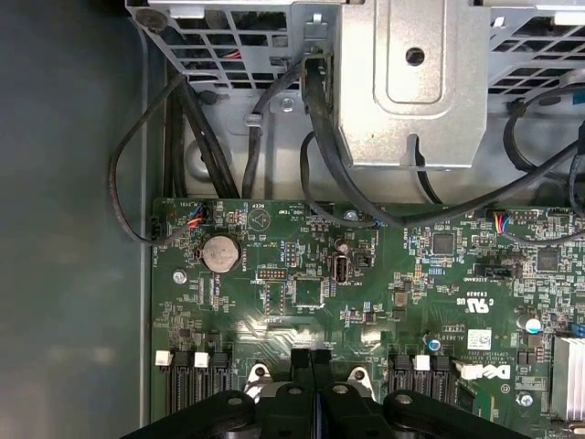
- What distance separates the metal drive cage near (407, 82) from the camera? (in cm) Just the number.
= 11.7
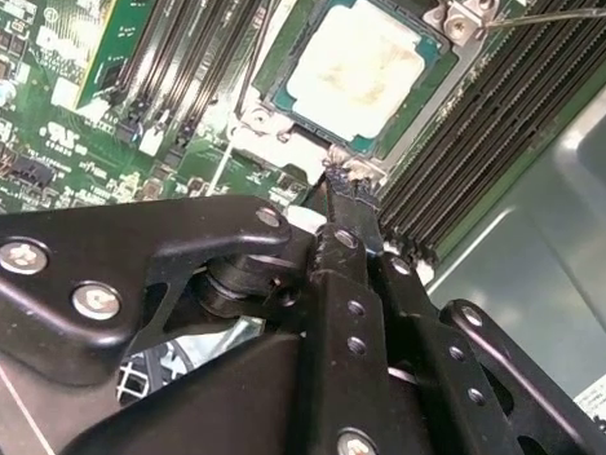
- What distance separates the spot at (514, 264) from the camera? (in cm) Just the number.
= 21.2
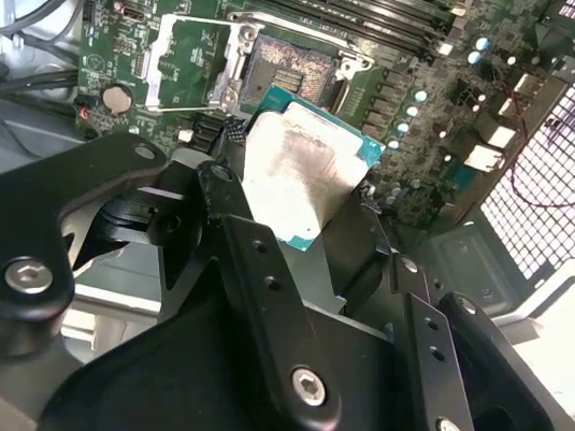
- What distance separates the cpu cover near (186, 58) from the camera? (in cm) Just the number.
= 28.8
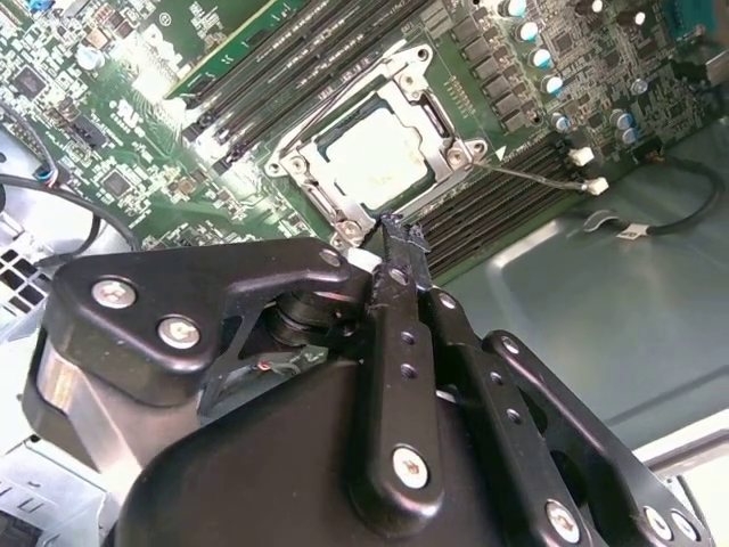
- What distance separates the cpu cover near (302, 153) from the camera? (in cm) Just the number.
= 23.1
